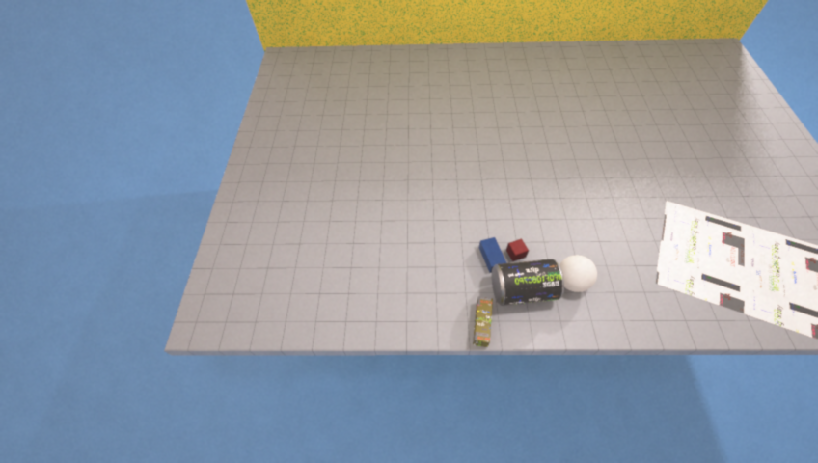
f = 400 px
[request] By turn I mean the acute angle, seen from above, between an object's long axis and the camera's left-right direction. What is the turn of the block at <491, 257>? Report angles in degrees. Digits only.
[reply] 75
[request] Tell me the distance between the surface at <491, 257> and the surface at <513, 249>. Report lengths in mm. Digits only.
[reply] 46
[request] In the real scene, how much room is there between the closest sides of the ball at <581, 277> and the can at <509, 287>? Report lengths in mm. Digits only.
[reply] 8
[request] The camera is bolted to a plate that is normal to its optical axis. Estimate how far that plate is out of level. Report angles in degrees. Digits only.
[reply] 33
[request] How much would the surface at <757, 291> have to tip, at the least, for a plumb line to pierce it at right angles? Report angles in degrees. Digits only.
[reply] 0
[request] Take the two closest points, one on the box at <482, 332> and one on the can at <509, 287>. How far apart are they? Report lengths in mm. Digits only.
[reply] 10
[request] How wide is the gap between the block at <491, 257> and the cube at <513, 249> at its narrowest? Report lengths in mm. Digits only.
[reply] 19
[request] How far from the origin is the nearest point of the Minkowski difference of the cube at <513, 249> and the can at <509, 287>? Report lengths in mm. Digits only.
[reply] 24
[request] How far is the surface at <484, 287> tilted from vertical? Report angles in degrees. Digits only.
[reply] 90
